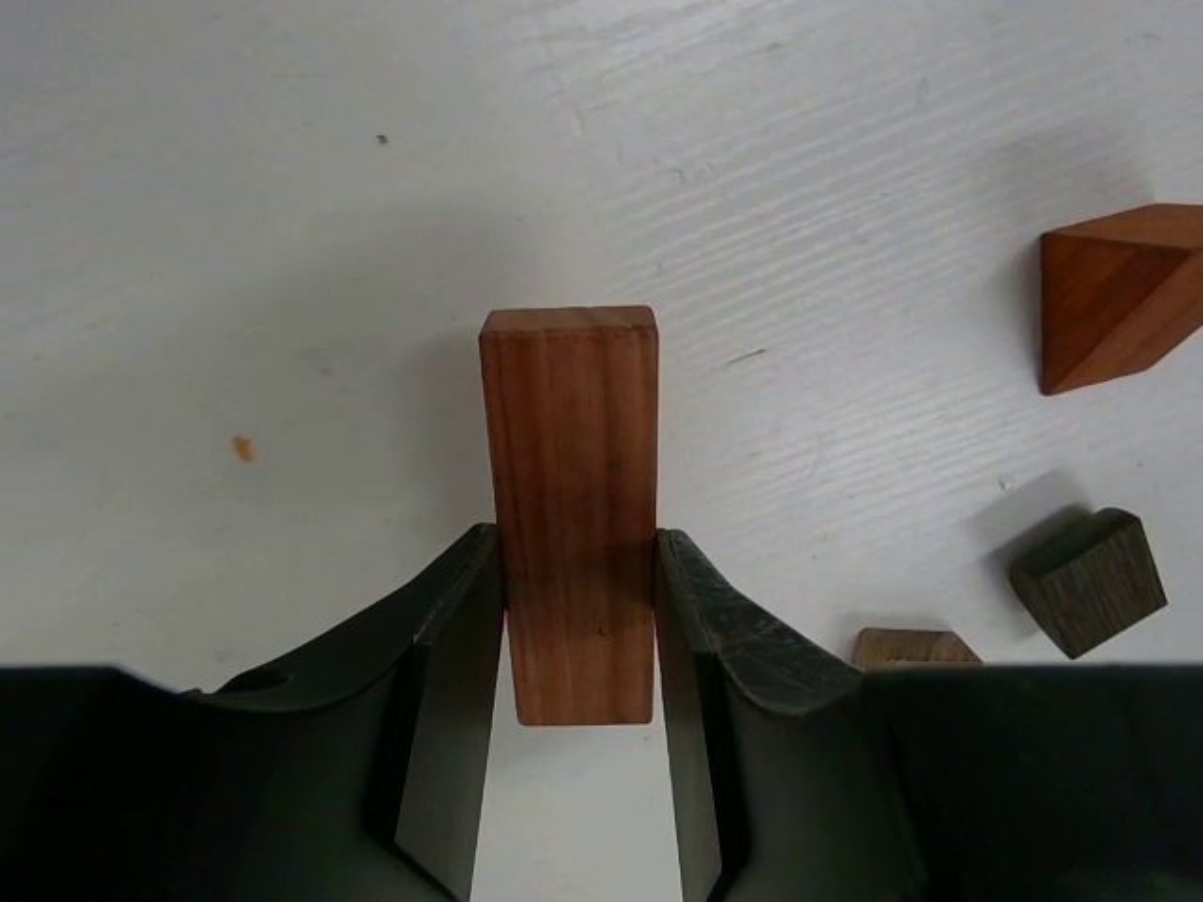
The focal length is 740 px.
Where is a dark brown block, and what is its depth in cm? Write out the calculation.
Pixel: (1087, 583)
Edge pixels: (1035, 615), (1149, 547)
Apparent size = √((1149 − 1035)² + (615 − 547)²) = 133 px
True size ≈ 3.2 cm
Distance from the camera = focal length × true size / apparent size = 740 × 3.2 / 133 = 17.8 cm
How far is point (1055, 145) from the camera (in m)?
0.16
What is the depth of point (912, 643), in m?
0.20
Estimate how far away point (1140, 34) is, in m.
0.16
